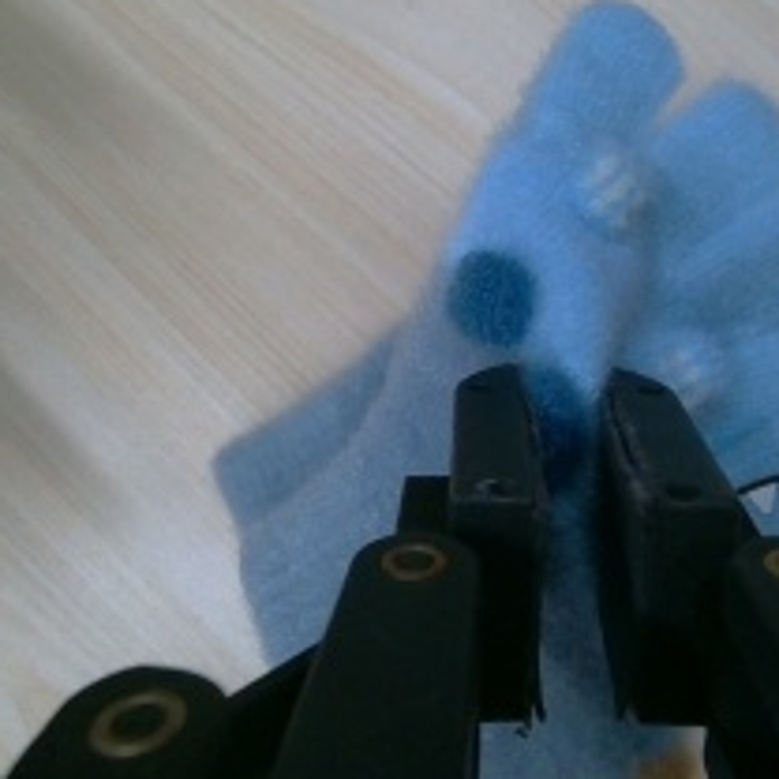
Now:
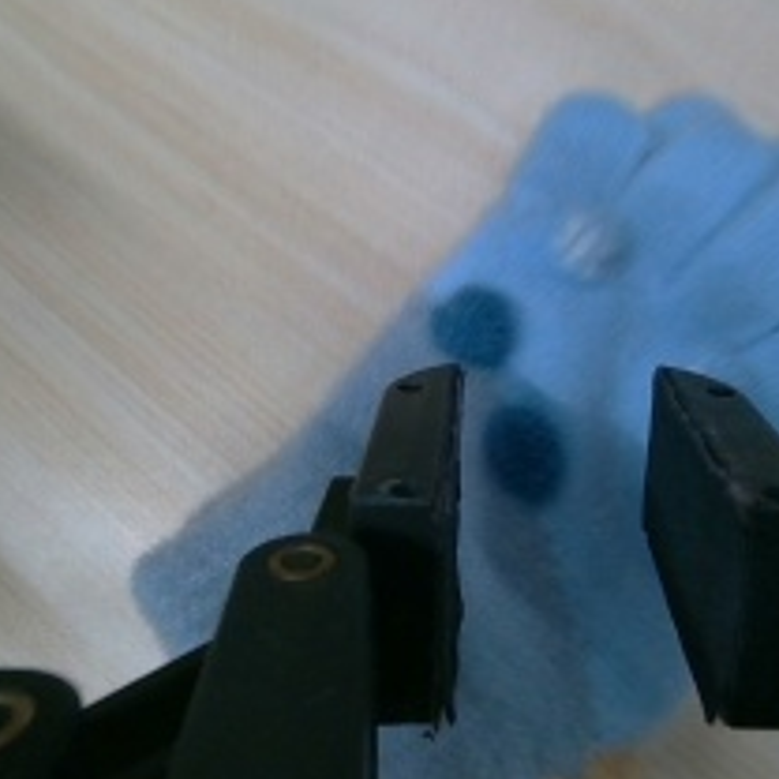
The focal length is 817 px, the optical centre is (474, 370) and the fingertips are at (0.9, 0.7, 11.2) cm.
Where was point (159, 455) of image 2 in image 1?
[200, 398]
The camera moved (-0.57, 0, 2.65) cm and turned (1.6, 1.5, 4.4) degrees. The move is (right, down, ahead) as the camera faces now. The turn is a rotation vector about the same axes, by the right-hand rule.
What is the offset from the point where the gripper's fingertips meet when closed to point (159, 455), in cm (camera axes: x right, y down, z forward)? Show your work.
In image 1: (200, 398)
Lens distortion: small, but the shift is too small to rely on once the turn is undone
Depth by eye ≈ 15.3 cm
Right of the camera = (x - centre x) × depth / focal length = (159 - 474) × 15.3 / 817 = -5.9 cm
Down from the camera = (y - centre y) × depth / focal length = (455 - 370) × 15.3 / 817 = 1.6 cm
From the fingertips = (right, down, depth) - fingertips = (-5.9, 1.6, 15.3) - (0.9, 0.7, 11.2) = (-6.8, 0.9, 4.1) cm
Between the fingers? no
